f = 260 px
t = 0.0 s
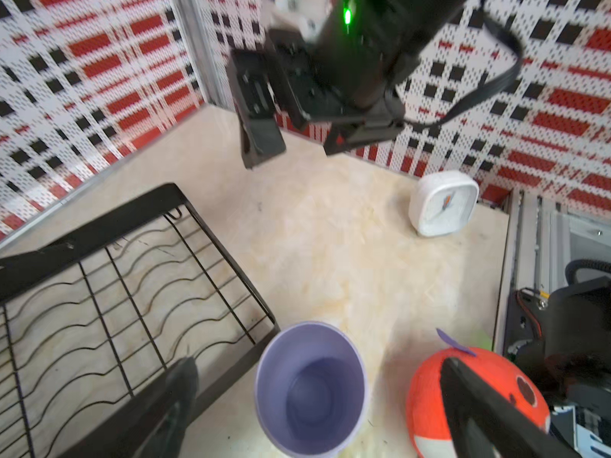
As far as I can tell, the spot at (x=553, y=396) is 9.1 inches from the camera.
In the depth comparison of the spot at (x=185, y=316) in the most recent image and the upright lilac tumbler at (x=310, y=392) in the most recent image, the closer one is the upright lilac tumbler at (x=310, y=392) in the most recent image.
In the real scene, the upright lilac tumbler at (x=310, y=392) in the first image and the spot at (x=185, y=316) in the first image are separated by 7.3 inches, point to point.
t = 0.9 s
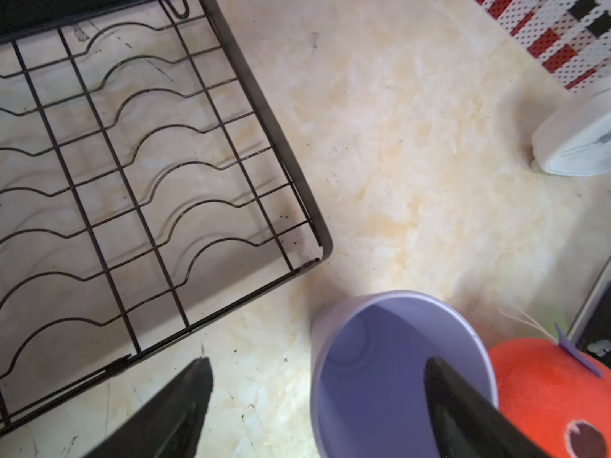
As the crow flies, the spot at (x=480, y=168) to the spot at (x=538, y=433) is 8.7 inches.
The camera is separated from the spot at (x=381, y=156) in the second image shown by 10.4 inches.
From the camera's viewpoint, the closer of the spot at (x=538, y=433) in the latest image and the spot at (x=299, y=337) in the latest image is the spot at (x=538, y=433) in the latest image.
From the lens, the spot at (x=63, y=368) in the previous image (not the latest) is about 12.4 inches away.
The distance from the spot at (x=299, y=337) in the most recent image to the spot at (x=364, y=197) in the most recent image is 5.5 inches.
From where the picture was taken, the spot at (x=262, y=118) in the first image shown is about 6.2 inches away.
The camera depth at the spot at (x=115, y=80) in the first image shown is 20.7 inches.
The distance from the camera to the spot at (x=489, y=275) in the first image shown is 14.6 inches.
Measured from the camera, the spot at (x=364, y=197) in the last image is 10.1 inches away.
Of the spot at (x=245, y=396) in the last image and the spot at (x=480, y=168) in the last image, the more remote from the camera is the spot at (x=480, y=168) in the last image.
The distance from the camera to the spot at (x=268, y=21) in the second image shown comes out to 10.9 inches.
